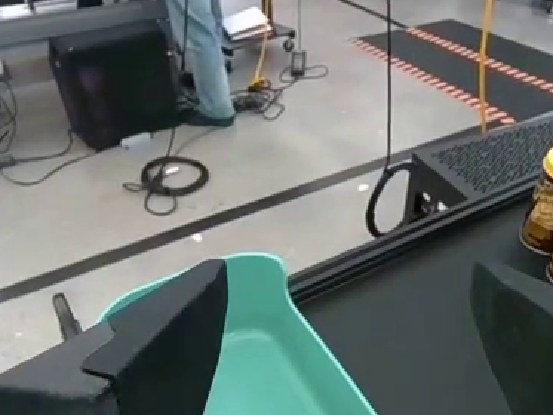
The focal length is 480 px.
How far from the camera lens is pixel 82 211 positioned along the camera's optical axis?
1990 mm

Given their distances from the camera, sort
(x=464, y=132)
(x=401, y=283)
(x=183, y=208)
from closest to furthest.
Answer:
(x=401, y=283) → (x=183, y=208) → (x=464, y=132)

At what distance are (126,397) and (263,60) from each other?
10.462ft

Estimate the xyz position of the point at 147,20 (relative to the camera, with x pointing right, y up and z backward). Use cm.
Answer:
(-61.7, 90.3, -233.9)

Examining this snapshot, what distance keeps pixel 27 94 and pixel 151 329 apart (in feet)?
10.706

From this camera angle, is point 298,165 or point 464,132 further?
point 464,132

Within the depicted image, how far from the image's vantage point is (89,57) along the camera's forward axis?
2.135m

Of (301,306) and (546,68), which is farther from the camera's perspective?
(546,68)

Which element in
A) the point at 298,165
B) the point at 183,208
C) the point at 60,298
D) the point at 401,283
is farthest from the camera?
the point at 298,165

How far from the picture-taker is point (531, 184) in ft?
1.798

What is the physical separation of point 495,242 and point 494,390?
0.180 meters

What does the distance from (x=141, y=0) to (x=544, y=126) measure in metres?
1.918

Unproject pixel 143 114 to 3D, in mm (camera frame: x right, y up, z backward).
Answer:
(-651, 455, -2395)

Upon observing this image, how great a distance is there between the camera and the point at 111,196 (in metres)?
2.064

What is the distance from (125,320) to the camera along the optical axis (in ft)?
0.251

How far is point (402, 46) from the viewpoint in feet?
10.972

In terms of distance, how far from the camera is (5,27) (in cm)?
214.7

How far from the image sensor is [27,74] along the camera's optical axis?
3.041 m

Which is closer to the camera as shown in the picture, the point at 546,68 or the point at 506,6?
the point at 546,68

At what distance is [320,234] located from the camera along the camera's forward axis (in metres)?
1.796

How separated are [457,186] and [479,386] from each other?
0.739 meters

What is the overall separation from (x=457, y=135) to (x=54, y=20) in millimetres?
1966

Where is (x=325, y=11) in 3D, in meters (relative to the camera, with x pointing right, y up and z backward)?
(0.417, 1.657, -4.022)
